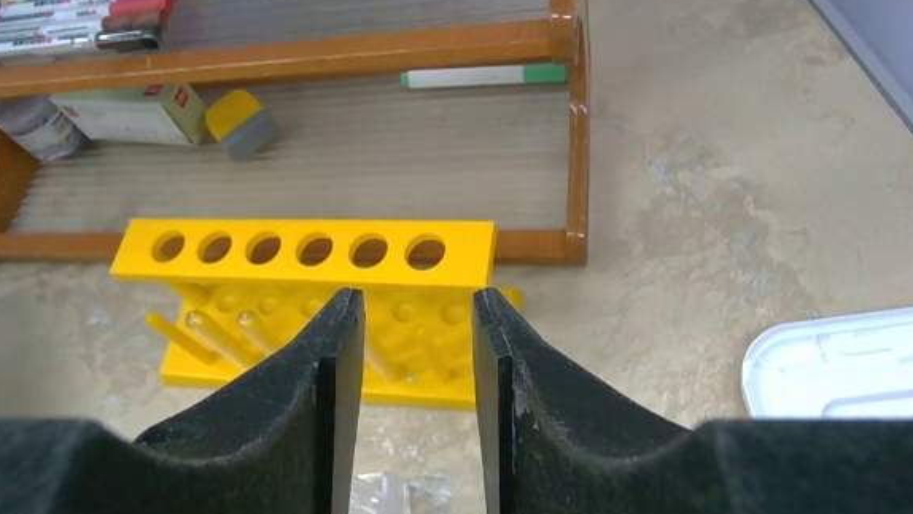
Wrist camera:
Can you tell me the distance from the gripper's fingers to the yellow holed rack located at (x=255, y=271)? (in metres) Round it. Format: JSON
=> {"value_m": 0.25}
